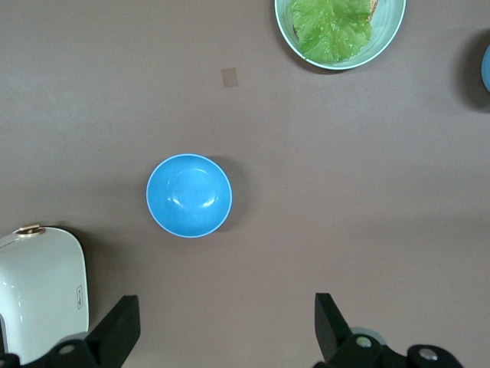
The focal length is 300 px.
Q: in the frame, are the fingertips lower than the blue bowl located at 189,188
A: Yes.
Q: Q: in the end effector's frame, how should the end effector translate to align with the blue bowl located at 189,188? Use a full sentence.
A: For the TCP to aim directly at the blue bowl located at 189,188, the required in-plane correction is 9.0 cm left and 3.0 cm up.
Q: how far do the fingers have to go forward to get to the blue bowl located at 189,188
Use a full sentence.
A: Along the tool axis, the blue bowl located at 189,188 sits beyond the tool tip by 35.0 cm.
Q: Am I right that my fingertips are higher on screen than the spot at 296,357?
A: Yes.
